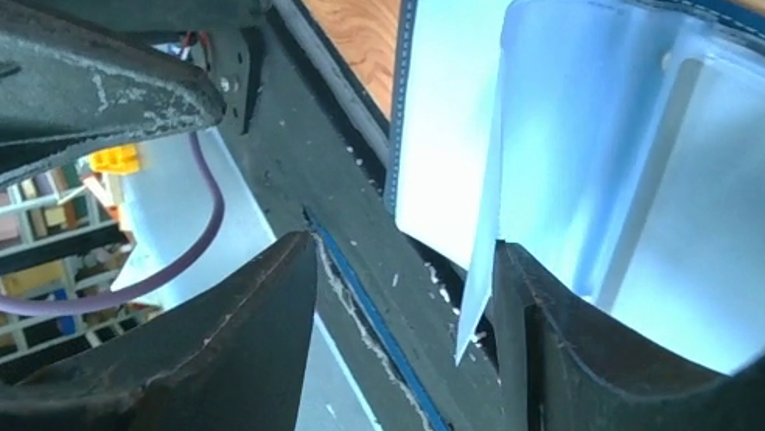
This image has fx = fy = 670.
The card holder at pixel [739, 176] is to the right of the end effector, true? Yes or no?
Yes
